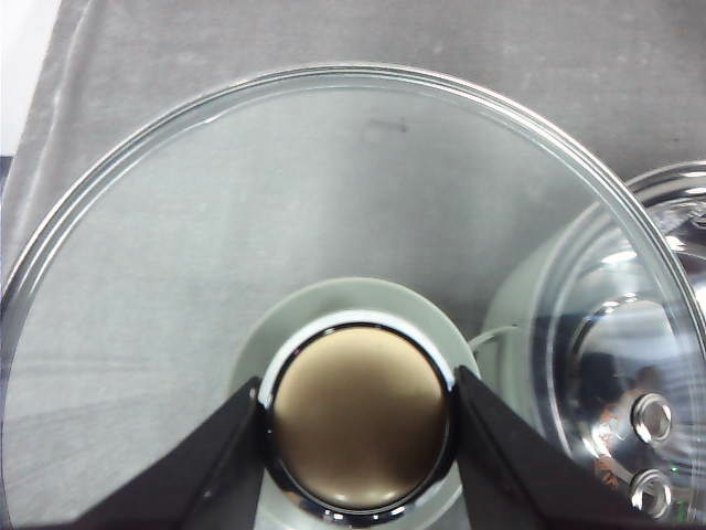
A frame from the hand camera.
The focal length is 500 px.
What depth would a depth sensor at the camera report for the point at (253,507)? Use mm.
The depth is 97 mm.
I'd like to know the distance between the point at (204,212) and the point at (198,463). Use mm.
Straight line: 385 mm.
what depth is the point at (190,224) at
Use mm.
Close to 439 mm.
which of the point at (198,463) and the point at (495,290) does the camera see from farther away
The point at (495,290) is further away.
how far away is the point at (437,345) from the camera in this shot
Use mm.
Roughly 115 mm.
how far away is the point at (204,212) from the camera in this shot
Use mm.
It's roughly 442 mm from the lens.
